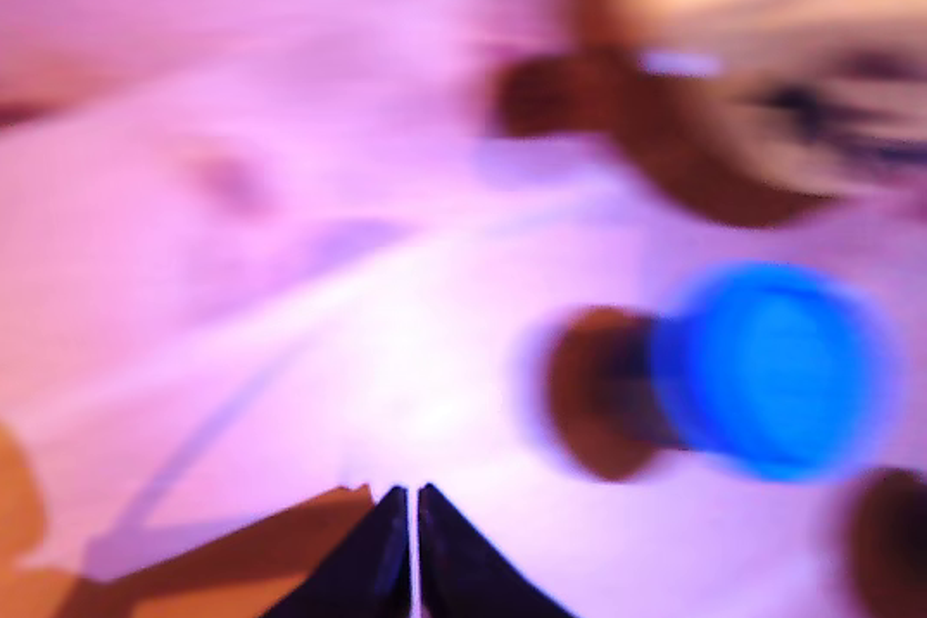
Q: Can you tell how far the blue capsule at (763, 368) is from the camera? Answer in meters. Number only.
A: 0.132
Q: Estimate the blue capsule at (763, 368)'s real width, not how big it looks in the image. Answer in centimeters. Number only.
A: 3.7
